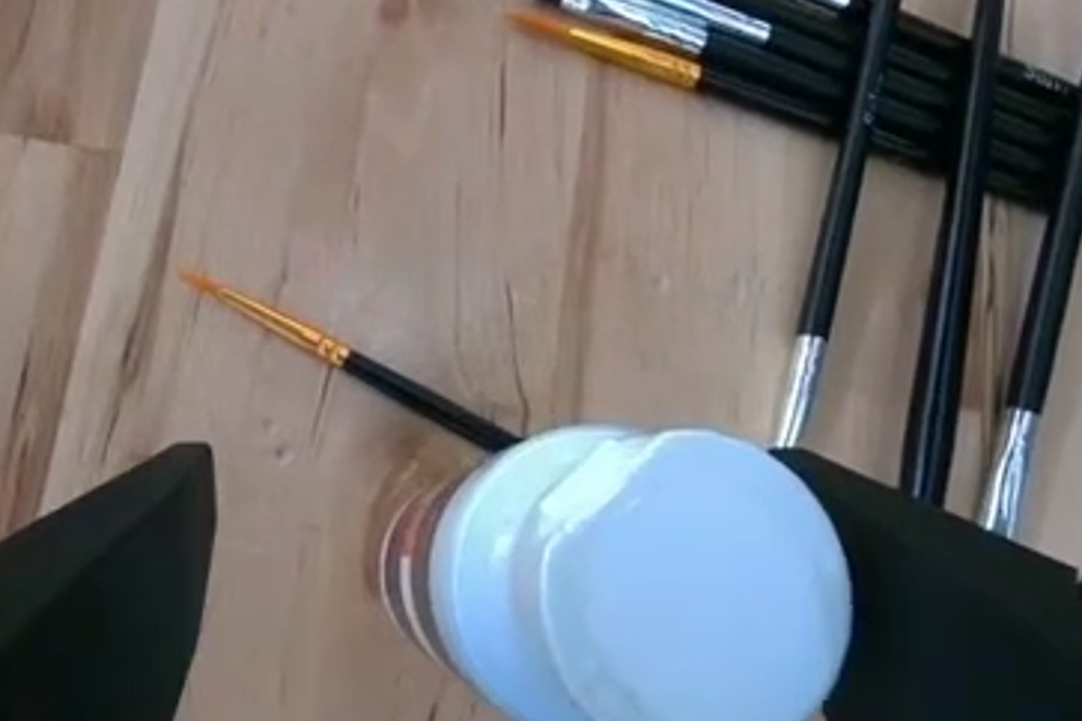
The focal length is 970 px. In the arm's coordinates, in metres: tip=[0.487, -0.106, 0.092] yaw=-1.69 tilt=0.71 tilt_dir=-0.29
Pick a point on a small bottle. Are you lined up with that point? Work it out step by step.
Small bottle: at (648, 582)
Where the gripper would land, going straight down: (488, 507)
Error right in the image: about 0.005 m
Error up in the image: about -0.011 m
Image right, in the arm's axes = (cos(yaw), sin(yaw)) = (cos(-1.69), sin(-1.69)) = (-0.119, -0.993)
Image up, in the arm's axes = (-sin(yaw), cos(yaw)) = (0.993, -0.119)
Move = error right * image right + error up * image up = 0.005 * (-0.119, -0.993) + (-0.011) * (0.993, -0.119) = (-0.012, -0.004) m
Goal = tip + move = (0.487, -0.106) + (-0.012, -0.004) = (0.475, -0.110) m
Distance to move = sqrt((-0.012)^2 + (-0.004)^2) = 0.013 m
Lined up (within 0.02 m)? 0.013 < 0.02, so yes
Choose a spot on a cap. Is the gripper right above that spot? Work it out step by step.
Cap: at (752, 600)
Where the gripper would land, going straight down: (488, 507)
Error right in the image: about 0.015 m
Error up in the image: about -0.012 m
Image right, in the arm's axes = (cos(yaw), sin(yaw)) = (cos(-1.69), sin(-1.69)) = (-0.119, -0.993)
Image up, in the arm's axes = (-sin(yaw), cos(yaw)) = (0.993, -0.119)
Move = error right * image right + error up * image up = 0.015 * (-0.119, -0.993) + (-0.012) * (0.993, -0.119) = (-0.014, -0.013) m
Goal = tip + move = (0.487, -0.106) + (-0.014, -0.013) = (0.473, -0.119) m
Distance to move = sqrt((-0.014)^2 + (-0.013)^2) = 0.019 m
Lined up (within 0.02 m)? 0.019 < 0.02, so yes
